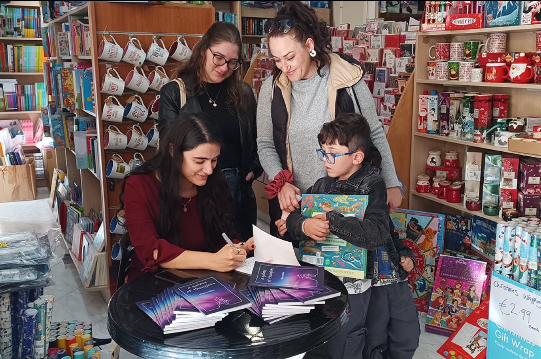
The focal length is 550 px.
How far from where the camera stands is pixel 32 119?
22.2 feet

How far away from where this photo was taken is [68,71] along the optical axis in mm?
3746

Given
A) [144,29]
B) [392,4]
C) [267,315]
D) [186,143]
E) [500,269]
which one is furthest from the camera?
[392,4]

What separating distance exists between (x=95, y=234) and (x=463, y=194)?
2282 millimetres

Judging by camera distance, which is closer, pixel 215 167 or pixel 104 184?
pixel 215 167

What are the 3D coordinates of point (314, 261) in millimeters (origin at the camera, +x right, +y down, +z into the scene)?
(158, 298, 1983)

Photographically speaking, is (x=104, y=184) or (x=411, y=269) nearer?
(x=411, y=269)

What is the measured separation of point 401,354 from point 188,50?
2.02 meters

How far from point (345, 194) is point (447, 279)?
132 cm

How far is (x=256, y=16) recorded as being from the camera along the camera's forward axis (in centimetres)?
712

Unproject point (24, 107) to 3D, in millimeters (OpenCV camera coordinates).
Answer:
(-2973, -877, 6641)

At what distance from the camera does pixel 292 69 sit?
6.86 feet

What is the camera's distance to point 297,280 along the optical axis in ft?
5.21

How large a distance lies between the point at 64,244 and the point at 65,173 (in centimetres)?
71

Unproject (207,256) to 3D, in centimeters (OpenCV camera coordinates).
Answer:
(-21, 25, 182)

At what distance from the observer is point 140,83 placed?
305cm

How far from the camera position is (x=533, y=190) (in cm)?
277

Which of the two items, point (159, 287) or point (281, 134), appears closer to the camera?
point (159, 287)

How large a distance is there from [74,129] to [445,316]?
2.73 metres

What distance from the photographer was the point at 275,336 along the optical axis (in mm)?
1364

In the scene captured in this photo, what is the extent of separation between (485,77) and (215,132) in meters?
1.73

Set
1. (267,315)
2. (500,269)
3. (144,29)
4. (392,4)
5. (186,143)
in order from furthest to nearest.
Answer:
(392,4), (144,29), (500,269), (186,143), (267,315)

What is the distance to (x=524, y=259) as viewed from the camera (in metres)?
2.39
